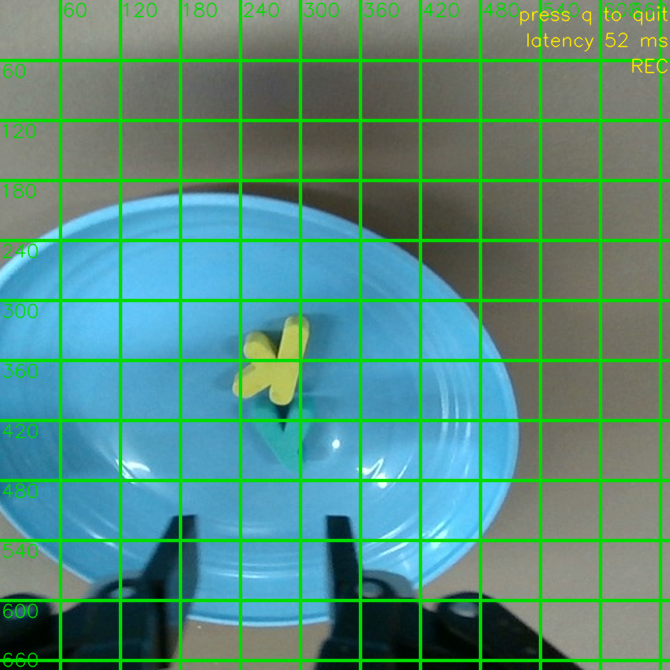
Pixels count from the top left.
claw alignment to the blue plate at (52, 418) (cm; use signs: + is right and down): -8, -3
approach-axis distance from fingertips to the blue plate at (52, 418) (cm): 4
